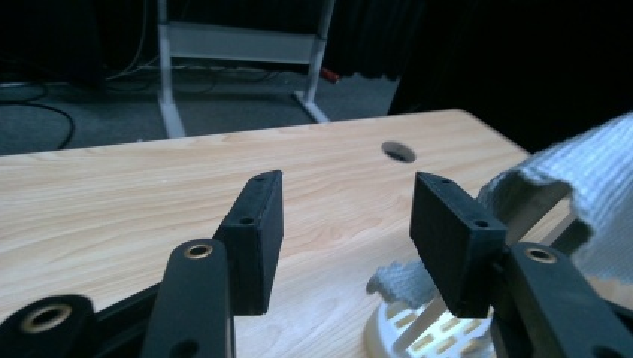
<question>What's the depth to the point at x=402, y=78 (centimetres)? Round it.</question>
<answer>~144 cm.</answer>
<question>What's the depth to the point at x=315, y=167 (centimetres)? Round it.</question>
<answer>~37 cm.</answer>
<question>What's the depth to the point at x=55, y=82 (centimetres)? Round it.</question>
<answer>~144 cm.</answer>
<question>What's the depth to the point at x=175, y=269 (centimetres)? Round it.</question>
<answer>~6 cm.</answer>
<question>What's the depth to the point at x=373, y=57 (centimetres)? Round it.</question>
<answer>~231 cm.</answer>
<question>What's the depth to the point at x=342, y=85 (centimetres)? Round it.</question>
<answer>~217 cm.</answer>
